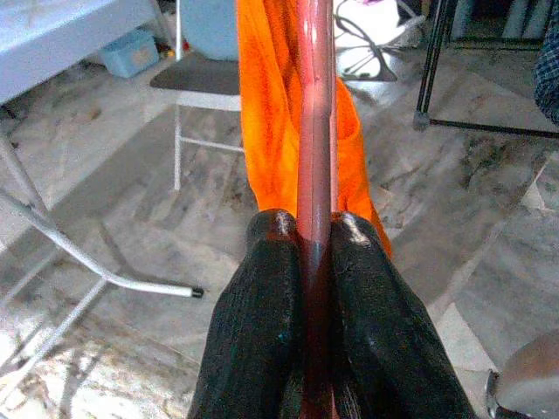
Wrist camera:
How far back from the lens is the point at column 58, row 256?
Answer:
112.0 centimeters
Where along the depth axis is the point at column 230, row 259, counting from the camera?
Answer:
103.3 centimeters
I'm trying to figure out if the point at column 39, row 354 or the point at column 117, row 244 is closer to the camera. Which?
Answer:
The point at column 39, row 354
I'd like the distance from the camera to the point at column 320, row 176.
Answer:
9.6 centimeters
Not the pixel distance, the real one: how far is the point at column 39, row 354 from the point at column 511, row 156?
Answer:
146.8 centimeters
the depth at the point at column 125, row 265?
Answer:
105.8 centimeters
In this picture, how far from the camera is the point at column 511, row 156?
Answer:
120.6 centimeters
What distance is there between the point at column 320, row 176 and the point at column 117, row 244?
Answer:
116.4 centimeters
